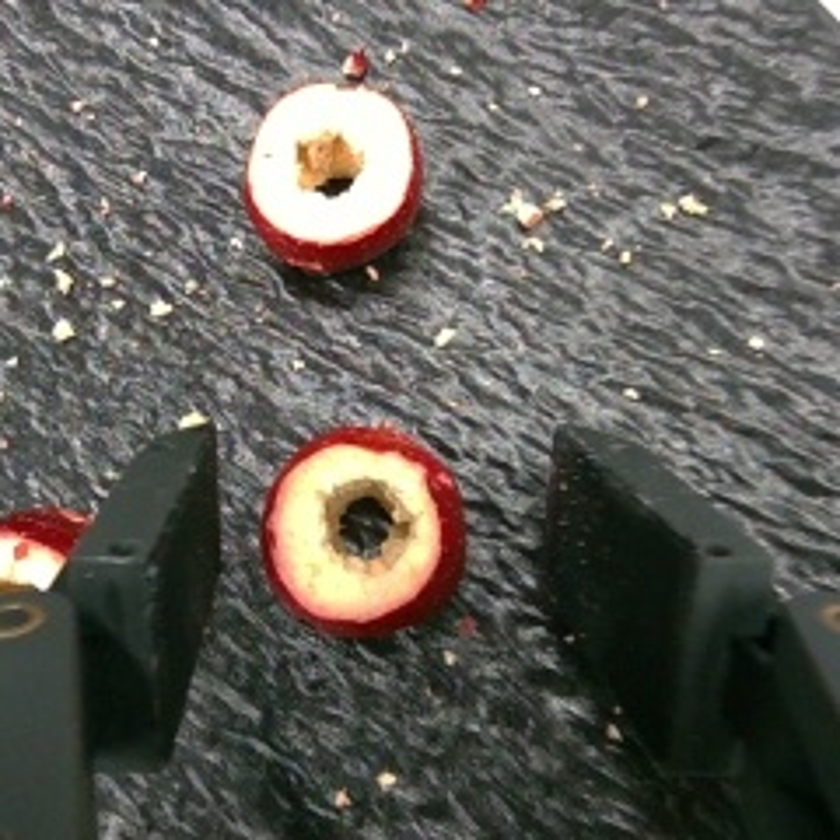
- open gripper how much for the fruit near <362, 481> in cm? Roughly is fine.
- about 3 cm
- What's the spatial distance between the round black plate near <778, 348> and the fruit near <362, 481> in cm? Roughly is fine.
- about 7 cm
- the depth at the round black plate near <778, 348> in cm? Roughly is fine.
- about 11 cm
